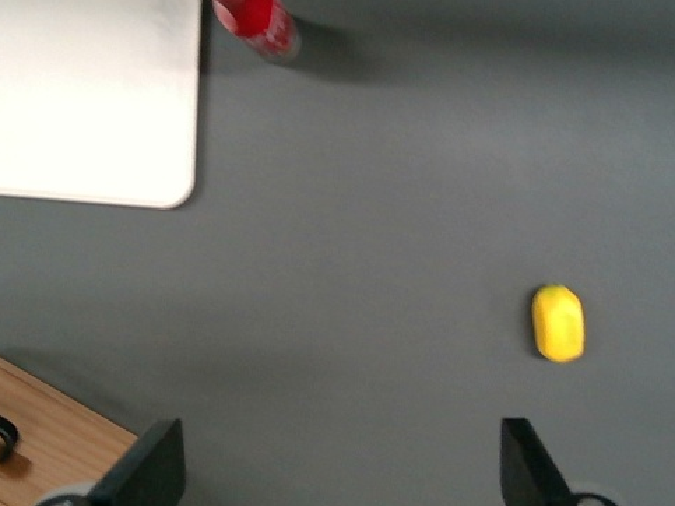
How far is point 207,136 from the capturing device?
0.576 meters

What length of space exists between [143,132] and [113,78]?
6.2 cm

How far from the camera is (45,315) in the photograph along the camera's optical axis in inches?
24.25

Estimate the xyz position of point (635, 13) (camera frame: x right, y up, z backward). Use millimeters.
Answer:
(305, 246, -525)

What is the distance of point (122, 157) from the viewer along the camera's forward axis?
58.4 cm

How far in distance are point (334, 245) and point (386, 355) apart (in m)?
0.135

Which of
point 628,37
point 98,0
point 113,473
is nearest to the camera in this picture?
point 113,473

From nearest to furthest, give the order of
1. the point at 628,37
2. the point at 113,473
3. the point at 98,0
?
the point at 113,473 < the point at 628,37 < the point at 98,0

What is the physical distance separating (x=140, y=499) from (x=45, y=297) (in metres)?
0.566

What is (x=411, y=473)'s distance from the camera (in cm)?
61.1

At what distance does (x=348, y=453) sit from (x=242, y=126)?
380mm

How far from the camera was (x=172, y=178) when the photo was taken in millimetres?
583

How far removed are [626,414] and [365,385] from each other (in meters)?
0.295

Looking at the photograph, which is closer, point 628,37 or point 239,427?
point 628,37

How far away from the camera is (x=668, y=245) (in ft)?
1.820

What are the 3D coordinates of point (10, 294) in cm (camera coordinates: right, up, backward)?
(-36.1, -4.6, -61.6)

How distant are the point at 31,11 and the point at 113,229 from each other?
240 millimetres

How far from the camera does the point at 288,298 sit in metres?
0.593

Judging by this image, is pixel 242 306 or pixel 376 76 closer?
pixel 376 76

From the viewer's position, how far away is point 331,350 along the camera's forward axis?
1.960 feet

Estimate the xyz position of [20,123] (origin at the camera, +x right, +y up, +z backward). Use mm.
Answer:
(-338, 138, -589)

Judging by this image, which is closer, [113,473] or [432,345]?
[113,473]

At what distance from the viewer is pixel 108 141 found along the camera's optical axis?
58.4 cm
